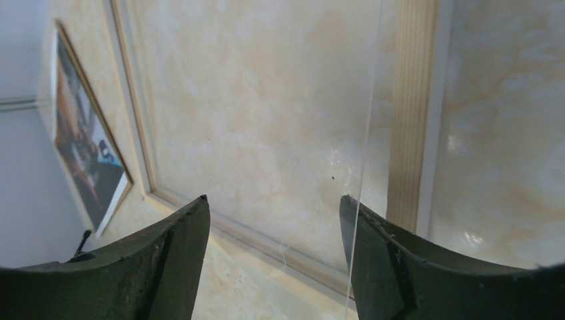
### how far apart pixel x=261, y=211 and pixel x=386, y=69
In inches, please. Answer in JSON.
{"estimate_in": 5.9}

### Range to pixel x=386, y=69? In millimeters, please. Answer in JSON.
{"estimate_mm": 142}

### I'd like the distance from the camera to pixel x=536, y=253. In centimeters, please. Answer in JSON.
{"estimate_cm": 12.1}

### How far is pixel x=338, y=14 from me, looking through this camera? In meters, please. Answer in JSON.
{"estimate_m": 0.150}

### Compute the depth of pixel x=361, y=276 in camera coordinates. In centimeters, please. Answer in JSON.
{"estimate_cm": 11.3}

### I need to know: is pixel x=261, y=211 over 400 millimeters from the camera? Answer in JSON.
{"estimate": false}

